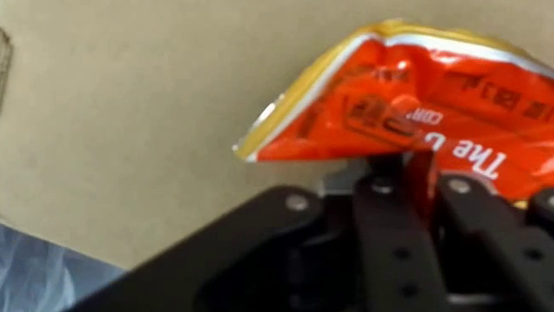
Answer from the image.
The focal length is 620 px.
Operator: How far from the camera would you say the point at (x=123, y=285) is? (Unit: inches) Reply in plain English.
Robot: The camera is separated from the point at (x=123, y=285) by 3.9 in.
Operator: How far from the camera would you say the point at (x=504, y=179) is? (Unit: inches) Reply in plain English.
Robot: The camera is separated from the point at (x=504, y=179) by 5.6 in.
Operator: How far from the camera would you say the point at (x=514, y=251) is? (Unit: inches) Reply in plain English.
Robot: The camera is separated from the point at (x=514, y=251) by 3.9 in.
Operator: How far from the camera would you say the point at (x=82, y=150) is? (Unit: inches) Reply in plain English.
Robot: The camera is separated from the point at (x=82, y=150) by 8.0 in.
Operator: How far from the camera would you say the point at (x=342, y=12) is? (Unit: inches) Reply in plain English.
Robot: The camera is separated from the point at (x=342, y=12) by 6.6 in.
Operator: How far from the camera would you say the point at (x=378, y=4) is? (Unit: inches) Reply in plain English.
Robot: The camera is separated from the point at (x=378, y=4) by 6.5 in.
